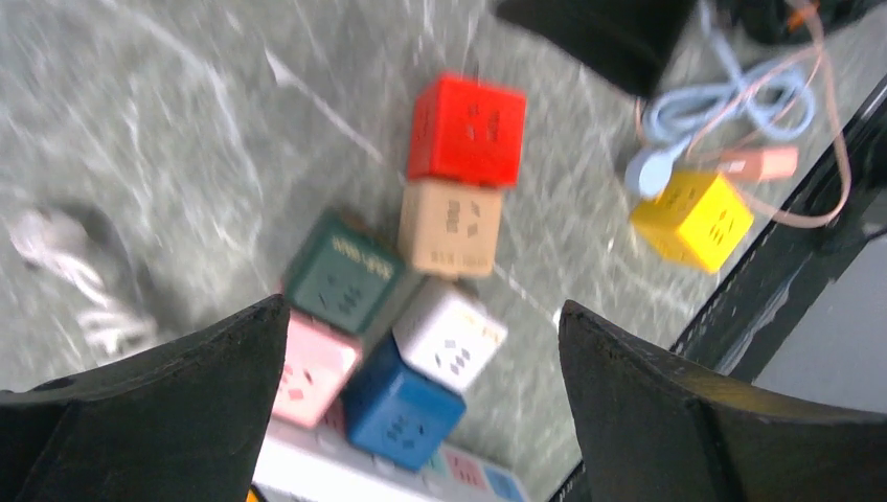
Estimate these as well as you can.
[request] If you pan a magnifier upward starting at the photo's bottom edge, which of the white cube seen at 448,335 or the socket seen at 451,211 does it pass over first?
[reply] The white cube.
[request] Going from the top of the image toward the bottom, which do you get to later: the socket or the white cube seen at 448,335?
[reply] The white cube.
